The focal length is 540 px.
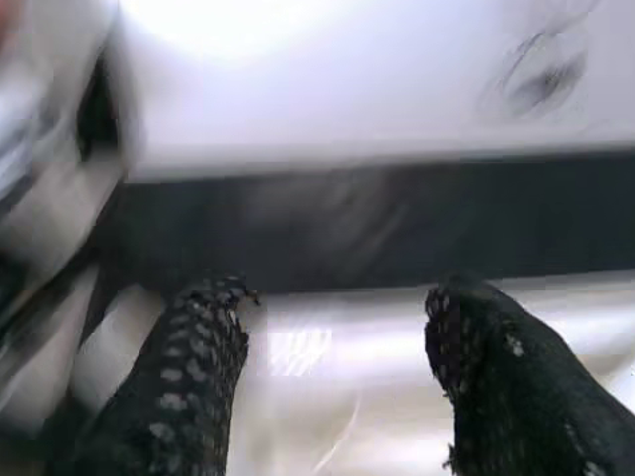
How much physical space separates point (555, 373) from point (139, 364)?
52 millimetres

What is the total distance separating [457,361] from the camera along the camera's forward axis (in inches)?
3.38

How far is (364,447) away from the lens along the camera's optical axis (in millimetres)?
231

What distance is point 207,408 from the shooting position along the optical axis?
0.07 metres

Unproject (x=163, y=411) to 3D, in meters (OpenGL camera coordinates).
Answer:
(-0.018, -0.020, -0.060)

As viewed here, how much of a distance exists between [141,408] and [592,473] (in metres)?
0.05

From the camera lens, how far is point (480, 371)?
0.08 meters

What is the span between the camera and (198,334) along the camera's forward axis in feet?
0.24

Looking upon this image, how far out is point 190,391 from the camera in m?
0.06

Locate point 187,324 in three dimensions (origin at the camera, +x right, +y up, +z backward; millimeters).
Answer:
(-19, -12, -76)

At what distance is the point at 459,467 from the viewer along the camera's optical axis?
3.28 inches

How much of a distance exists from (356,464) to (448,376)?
0.16 m

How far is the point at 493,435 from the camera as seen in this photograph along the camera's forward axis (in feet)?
0.24

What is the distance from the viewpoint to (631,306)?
0.903ft

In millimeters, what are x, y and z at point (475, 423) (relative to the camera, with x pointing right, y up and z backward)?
(23, -27, -78)
